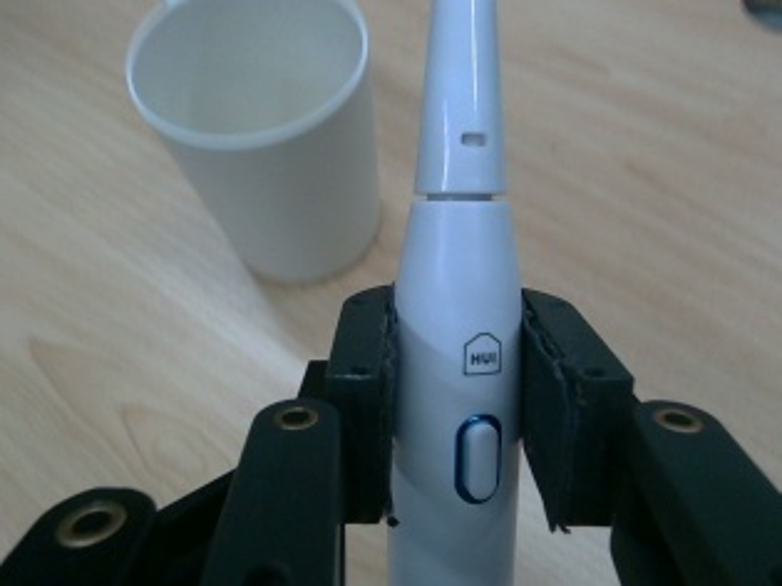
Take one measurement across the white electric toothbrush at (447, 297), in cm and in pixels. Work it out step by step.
Physical size ≈ 2.0 cm
Edges: (395, 296), (519, 299)
Apparent size = √((519 − 395)² + (299 − 296)²) = 124 px
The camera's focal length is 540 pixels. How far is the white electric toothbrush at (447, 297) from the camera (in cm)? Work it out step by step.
Distance from the camera = focal length × physical size ÷ apparent size = 540 × 2.0 ÷ 124 = 8.7 cm
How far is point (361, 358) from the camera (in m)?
0.076
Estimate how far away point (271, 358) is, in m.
0.226
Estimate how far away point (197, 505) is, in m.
0.065
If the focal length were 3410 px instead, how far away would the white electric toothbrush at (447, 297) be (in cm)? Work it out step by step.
Distance from the camera = focal length × physical size ÷ apparent size = 3410 × 2.0 ÷ 124 = 55.0 cm
